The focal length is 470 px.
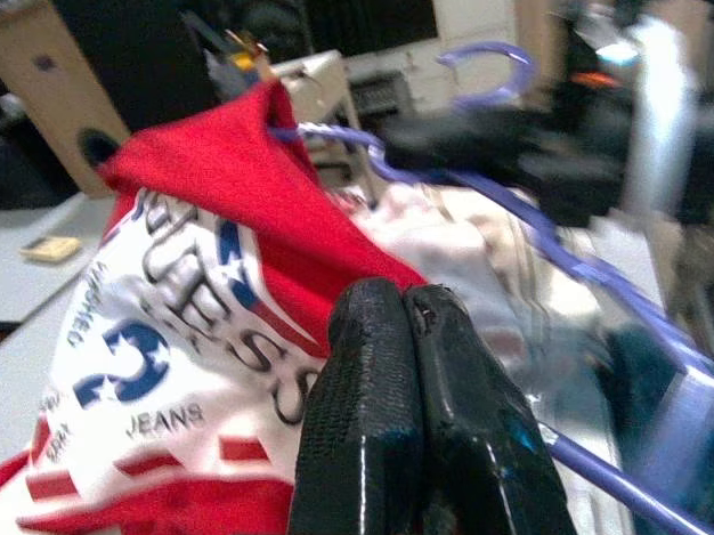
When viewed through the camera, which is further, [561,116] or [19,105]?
[19,105]

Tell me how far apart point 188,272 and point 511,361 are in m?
0.175

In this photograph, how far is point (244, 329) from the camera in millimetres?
196

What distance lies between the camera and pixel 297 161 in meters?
0.229

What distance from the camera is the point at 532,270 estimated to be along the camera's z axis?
0.321 metres

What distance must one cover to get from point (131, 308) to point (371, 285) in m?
0.176

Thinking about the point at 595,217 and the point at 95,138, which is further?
the point at 95,138

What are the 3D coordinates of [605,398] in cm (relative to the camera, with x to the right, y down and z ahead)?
(15.6, 8.3, 28.9)

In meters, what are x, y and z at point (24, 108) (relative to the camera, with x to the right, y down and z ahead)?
(-0.640, -0.306, 0.893)

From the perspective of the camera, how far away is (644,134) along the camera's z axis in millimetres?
161

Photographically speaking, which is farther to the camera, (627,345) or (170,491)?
(627,345)

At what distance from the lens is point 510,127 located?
0.190 m

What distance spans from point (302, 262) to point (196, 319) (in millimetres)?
64

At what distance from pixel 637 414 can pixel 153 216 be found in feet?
0.964

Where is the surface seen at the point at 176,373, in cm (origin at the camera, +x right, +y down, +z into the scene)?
(-8.3, 4.9, 21.5)

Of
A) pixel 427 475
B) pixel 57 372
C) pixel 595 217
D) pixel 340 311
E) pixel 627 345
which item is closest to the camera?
pixel 427 475

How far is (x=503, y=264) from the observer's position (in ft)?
1.103

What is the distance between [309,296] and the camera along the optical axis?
0.570 ft

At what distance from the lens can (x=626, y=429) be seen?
27.1 cm

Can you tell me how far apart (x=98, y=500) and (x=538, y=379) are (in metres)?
0.244

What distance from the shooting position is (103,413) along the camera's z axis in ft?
0.730

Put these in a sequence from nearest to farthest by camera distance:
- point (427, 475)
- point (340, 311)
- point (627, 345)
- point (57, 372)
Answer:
point (427, 475) → point (340, 311) → point (57, 372) → point (627, 345)
